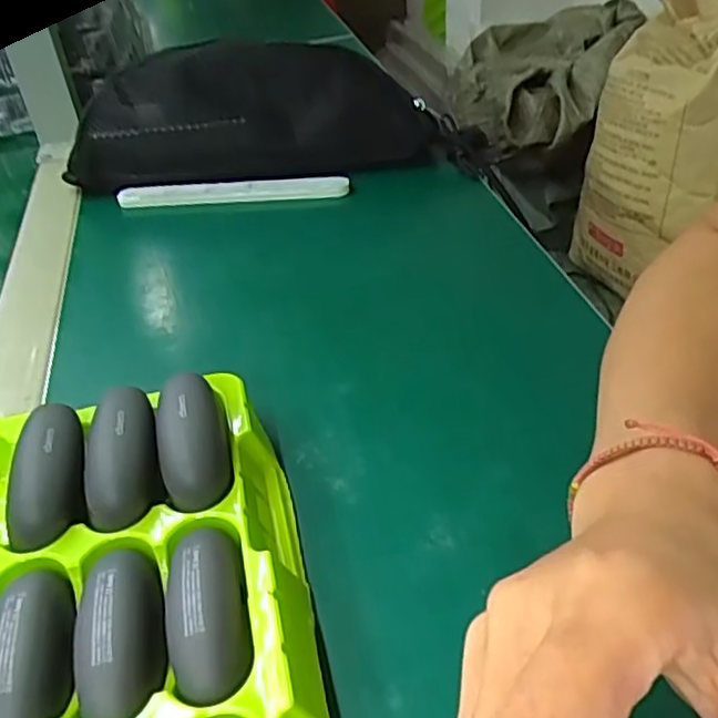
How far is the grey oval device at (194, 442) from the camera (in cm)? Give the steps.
Edge pixels: (181, 373), (200, 511)
True span ≈ 5.6 cm
Span in the image = sqrt((200 - 181)^2 + (511 - 373)^2) = 139 px
Focal length ≈ 710 px
Distance from the camera = focal length * true span / span in the image = 710 * 5.6 / 139 = 28.6 cm
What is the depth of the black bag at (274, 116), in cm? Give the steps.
Edge pixels: (68, 160), (439, 128)
True span ≈ 29.4 cm
Span in the image = sqrt((439 - 68)^2 + (160 - 128)^2) = 372 px
Distance from the camera = focal length * true span / span in the image = 710 * 29.4 / 372 = 56.1 cm
